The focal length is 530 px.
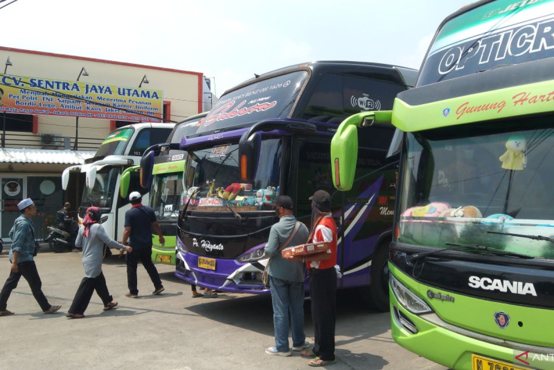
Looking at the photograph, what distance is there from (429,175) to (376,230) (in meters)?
3.33

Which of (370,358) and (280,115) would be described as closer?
(370,358)

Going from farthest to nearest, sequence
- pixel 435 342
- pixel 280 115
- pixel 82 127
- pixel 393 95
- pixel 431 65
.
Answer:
pixel 82 127 → pixel 393 95 → pixel 280 115 → pixel 431 65 → pixel 435 342

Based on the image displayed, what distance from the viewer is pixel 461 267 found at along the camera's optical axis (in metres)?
3.98

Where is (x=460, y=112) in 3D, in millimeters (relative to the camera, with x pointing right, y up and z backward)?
(1508, 594, -4328)

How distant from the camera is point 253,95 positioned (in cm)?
807

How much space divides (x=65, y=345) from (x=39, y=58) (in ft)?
59.9

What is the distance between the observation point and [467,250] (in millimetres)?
4023

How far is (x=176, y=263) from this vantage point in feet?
27.5

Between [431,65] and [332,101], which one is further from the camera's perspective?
[332,101]

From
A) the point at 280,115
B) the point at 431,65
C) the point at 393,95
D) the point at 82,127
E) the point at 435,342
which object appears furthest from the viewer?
the point at 82,127

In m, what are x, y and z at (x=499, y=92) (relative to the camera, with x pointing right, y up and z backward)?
(1.73, 0.72, -4.10)

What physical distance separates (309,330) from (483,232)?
3688 millimetres

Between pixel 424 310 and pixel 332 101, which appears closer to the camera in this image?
pixel 424 310

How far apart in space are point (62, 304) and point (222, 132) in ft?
14.1

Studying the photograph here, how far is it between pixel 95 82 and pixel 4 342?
705 inches

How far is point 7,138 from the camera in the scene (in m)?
20.8

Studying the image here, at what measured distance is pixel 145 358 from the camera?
5992mm

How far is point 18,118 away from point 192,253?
16513 millimetres

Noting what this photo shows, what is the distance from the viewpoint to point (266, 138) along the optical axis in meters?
7.05

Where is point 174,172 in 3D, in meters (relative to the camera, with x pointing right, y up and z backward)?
(-2.37, 0.29, -12.16)

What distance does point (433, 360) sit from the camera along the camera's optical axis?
13.8ft

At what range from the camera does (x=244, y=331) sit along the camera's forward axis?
7.10 m
